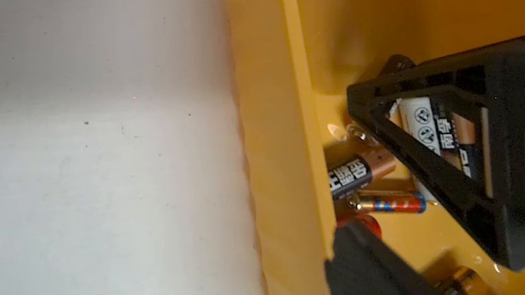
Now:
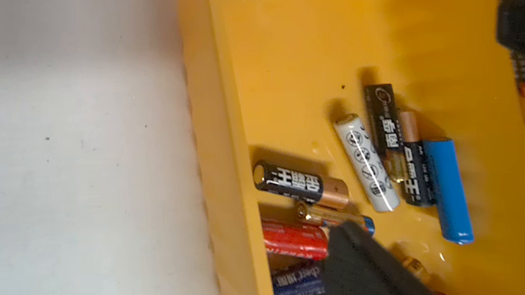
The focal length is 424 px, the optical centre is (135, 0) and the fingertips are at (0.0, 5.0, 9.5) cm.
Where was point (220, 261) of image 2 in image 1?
[269, 261]
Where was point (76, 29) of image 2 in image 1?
[120, 8]
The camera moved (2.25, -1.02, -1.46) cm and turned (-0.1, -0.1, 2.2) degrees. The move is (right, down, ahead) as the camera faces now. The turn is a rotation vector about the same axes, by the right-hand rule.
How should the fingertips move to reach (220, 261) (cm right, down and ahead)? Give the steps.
In image 1: (269, 261)
Lens distortion: small
Without the rotation = (269, 261) rotated by (0.1, 0.1, -2.2) degrees = (280, 255)
Shift in x = 280 − 220 = 60 px
Pixels from centre = 280 − 135 = 145 px
Depth = (focal length × move right − pixels from centre × move ahead) ÷ shift = (424 × 2.25 − 145 × (-1.46)) ÷ 60 = (954 − (-211.7)) ÷ 60 = 1165.7 ÷ 60 = 19.4 cm
Right of the camera ≈ 3.9 cm
Down from the camera ≈ 11.2 cm
Offset = (right, down, depth) − fingertips = (3.9, 11.2, 19.4) − (0.0, 5.0, 9.5) = (3.9, 6.2, 9.9) cm
Would the fingertips close on that exact spot? no
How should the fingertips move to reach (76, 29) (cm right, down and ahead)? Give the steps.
In image 1: (120, 8)
Lens distortion: small
Without the rotation = (120, 8) rotated by (0.1, 0.1, -2.2) degrees = (121, 8)
Shift in x = 121 − 76 = 45 px
Pixels from centre = 121 − 135 = -14 px
Depth = (focal length × move right − pixels from centre × move ahead) ÷ shift = (424 × 2.25 − (-14) × (-1.46)) ÷ 45 = (954 − 20.44) ÷ 45 = 933.56 ÷ 45 = 20.7 cm
Right of the camera = (x − centre x) × depth ÷ focal length = (76 − 135) × 20.7 ÷ 424 = -2.9 cm
Down from the camera = (y − centre y) × depth ÷ focal length = (29 − 0) × 20.7 ÷ 424 = 1.4 cm
Offset = (right, down, depth) − fingertips = (-2.9, 1.4, 20.7) − (0.0, 5.0, 9.5) = (-2.9, -3.6, 11.2) cm
Would the fingertips close on that exact spot? no
